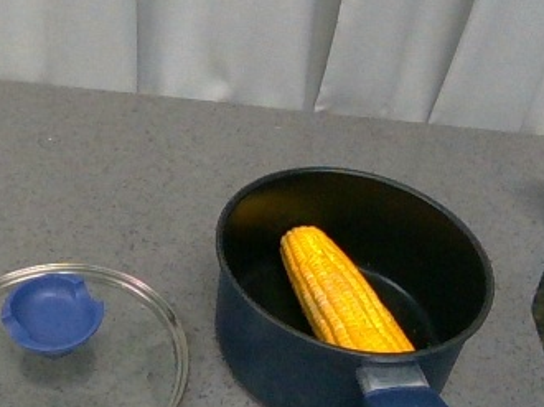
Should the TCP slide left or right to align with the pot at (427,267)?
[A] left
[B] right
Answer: [B] right
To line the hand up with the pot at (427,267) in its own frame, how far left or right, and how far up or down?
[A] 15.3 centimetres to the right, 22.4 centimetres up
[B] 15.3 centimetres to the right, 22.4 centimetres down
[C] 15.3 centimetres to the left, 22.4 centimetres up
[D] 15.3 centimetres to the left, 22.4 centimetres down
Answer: [B] 15.3 centimetres to the right, 22.4 centimetres down
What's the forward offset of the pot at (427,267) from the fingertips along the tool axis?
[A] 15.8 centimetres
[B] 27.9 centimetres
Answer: [B] 27.9 centimetres
